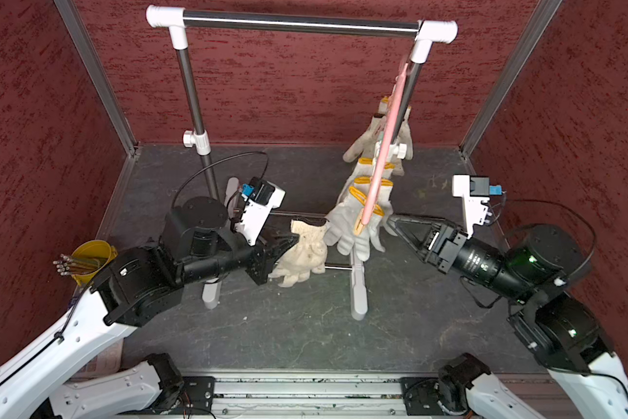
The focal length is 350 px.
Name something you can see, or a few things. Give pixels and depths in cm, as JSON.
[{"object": "aluminium front rail", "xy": [289, 396], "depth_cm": 76.6}, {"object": "pencils in cup", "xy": [66, 265], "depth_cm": 75.4}]
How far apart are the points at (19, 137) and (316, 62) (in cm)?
74.4
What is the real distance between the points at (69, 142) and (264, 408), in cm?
80.2
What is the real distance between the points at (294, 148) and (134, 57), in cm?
57.1
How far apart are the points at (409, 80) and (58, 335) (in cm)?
58.6
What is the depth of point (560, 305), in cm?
44.8
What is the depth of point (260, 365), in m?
0.794
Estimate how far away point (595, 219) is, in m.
0.757
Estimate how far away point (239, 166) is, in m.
1.174
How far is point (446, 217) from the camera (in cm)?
105.7
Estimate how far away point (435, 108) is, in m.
1.137
